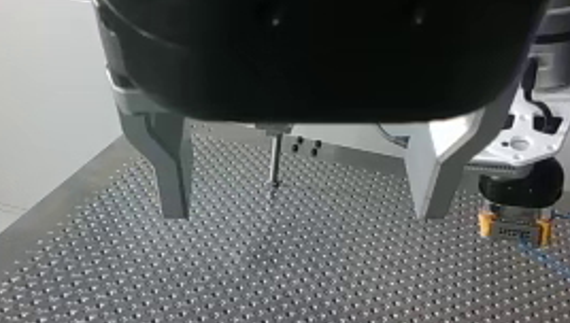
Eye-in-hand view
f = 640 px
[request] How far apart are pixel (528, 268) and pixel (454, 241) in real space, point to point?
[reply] 0.088 metres
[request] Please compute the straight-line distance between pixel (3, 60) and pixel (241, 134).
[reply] 0.961 metres
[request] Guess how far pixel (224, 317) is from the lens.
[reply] 0.635 metres
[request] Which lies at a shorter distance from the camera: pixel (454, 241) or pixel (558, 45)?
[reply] pixel (558, 45)
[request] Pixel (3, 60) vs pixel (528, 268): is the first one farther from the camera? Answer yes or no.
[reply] yes
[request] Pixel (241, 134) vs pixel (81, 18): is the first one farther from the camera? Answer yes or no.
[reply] no
